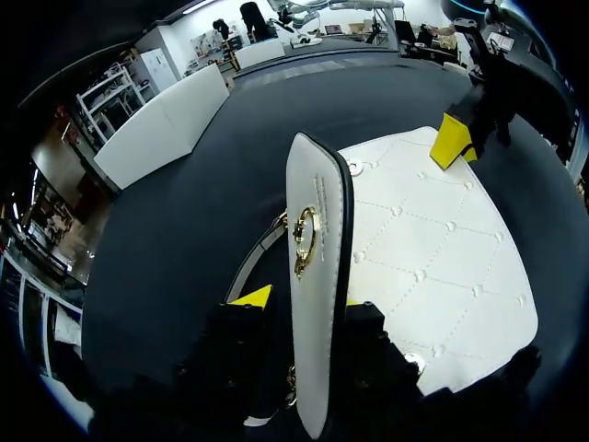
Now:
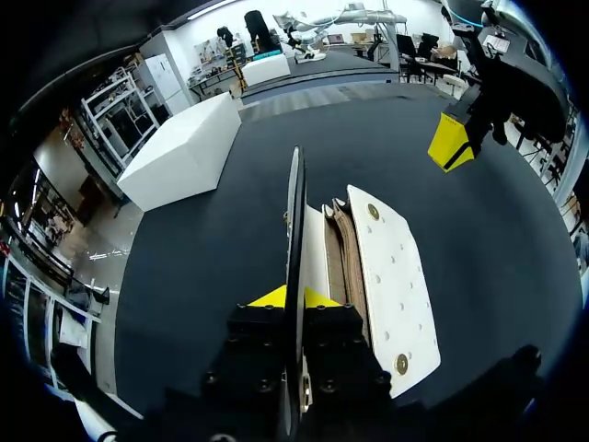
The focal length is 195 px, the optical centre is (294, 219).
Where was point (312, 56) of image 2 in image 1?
[308, 41]
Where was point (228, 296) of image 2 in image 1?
[184, 270]
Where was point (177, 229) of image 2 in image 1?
[147, 200]
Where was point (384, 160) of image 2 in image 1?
[386, 111]
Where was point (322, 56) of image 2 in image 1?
[318, 41]
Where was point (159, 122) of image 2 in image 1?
hidden
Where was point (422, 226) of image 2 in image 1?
hidden
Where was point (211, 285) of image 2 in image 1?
[168, 258]
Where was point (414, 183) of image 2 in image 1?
hidden
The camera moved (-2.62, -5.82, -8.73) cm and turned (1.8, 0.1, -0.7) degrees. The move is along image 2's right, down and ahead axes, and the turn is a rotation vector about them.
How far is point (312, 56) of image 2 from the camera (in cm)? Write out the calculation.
Match in image 1: (308, 41)
Lens distortion: too large to triangulate
Depth ≈ 141.9 cm
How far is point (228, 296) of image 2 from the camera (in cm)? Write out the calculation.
Match in image 1: (184, 270)
Lens distortion: too large to triangulate
Depth ≈ 28.8 cm
